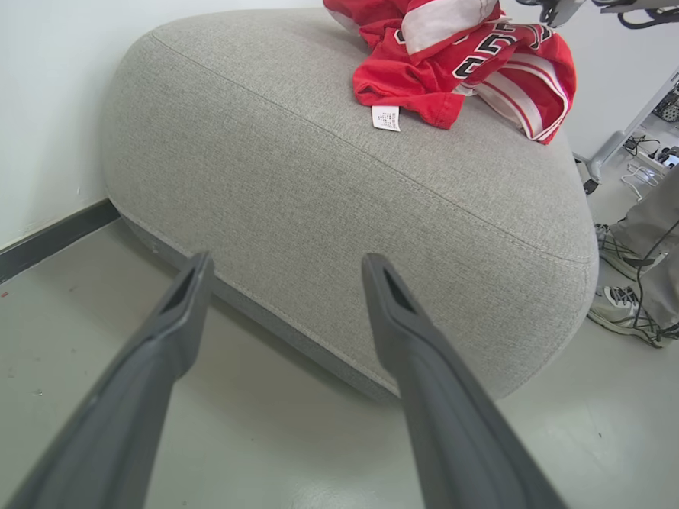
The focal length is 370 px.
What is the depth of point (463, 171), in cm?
32.6
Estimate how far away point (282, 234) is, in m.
0.36
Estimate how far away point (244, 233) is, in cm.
38.5
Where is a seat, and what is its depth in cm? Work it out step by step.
Pixel: (293, 173)
Edge pixels: (109, 84), (583, 319)
Apparent size = √((583 - 109)² + (319 - 84)²) = 529 px
True size ≈ 51.9 cm
Distance = focal length · true size / apparent size = 370 · 51.9 / 529 = 36.3 cm
